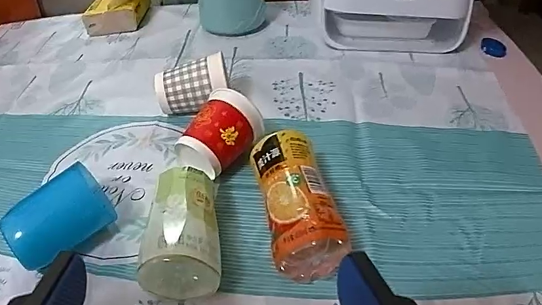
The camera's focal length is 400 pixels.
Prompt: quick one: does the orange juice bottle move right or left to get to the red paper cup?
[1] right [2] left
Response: 2

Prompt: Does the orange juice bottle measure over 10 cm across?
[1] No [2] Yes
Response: 1

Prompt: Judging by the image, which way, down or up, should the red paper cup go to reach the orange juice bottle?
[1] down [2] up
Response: 1

